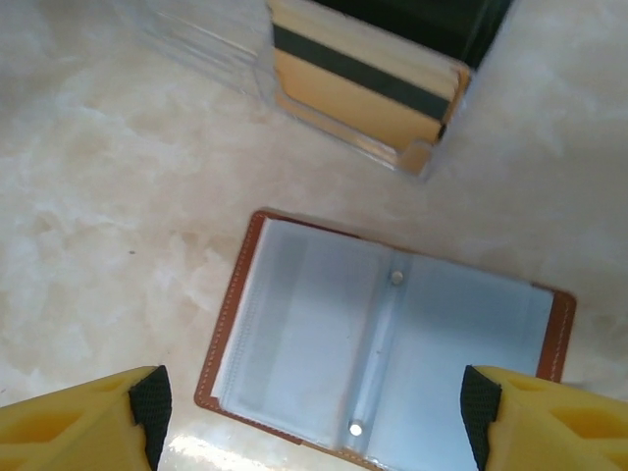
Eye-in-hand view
Input: Fingertips to the leather case at x=554, y=342, what's the distance (millimeters)? Return JSON.
Output: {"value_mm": 129}
